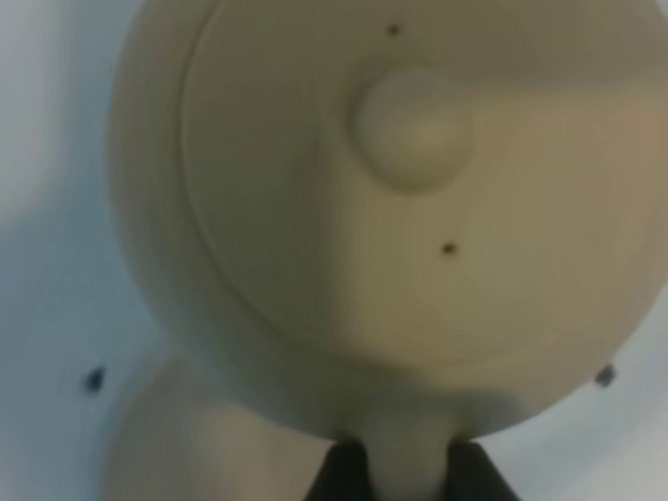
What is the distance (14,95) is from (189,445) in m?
0.131

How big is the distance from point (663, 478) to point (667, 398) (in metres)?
0.025

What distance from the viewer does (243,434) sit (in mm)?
261

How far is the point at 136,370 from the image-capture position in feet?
0.896

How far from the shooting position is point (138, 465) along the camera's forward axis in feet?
0.878

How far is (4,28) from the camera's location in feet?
0.924

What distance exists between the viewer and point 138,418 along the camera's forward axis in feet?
0.884

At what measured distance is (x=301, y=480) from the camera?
259 mm

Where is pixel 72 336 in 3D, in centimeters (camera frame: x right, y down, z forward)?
(-8.7, 2.9, 27.7)

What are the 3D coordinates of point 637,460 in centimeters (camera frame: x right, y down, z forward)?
(9.5, 6.6, 25.2)

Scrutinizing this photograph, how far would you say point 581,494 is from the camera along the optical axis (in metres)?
0.253

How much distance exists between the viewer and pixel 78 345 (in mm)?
276

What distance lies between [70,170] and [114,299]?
46mm

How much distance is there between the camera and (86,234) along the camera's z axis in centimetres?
27.7

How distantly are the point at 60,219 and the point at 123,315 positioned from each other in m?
0.039

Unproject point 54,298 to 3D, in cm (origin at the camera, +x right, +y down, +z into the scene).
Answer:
(-9.3, 1.6, 27.8)

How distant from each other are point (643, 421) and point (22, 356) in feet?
0.668
